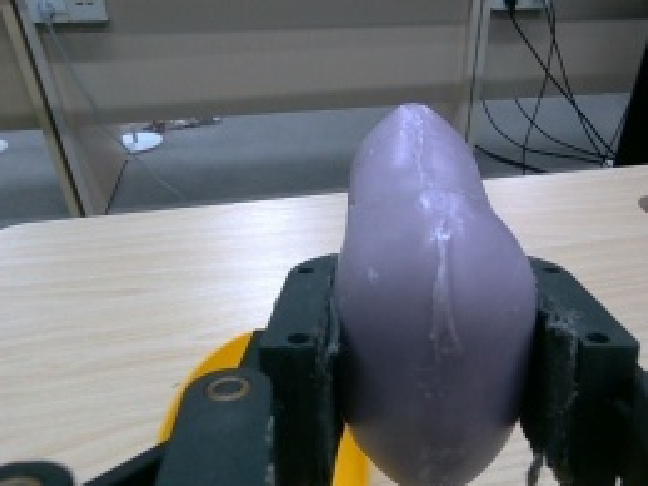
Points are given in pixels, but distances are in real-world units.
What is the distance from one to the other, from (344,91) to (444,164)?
1757 mm

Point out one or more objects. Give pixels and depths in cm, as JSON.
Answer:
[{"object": "purple eggplant", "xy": [434, 299], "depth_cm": 7.1}]

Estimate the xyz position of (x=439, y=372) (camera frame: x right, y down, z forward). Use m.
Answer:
(0.016, 0.018, 0.072)

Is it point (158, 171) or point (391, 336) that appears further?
point (158, 171)

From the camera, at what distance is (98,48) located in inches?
66.02

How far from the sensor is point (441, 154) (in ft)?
0.31

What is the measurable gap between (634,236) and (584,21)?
5.193ft

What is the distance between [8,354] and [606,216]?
43.7 cm

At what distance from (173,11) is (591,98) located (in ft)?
4.54

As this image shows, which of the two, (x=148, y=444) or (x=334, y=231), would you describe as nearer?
(x=148, y=444)

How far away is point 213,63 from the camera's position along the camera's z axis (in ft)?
5.59

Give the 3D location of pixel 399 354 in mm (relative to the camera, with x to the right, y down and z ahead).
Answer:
(11, 15, 74)

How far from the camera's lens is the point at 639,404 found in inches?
2.48

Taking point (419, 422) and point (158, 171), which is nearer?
point (419, 422)

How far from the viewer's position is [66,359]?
12.44 inches

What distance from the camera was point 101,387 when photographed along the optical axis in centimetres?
29.6

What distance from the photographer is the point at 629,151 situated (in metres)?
1.55

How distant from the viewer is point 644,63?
142.1 centimetres
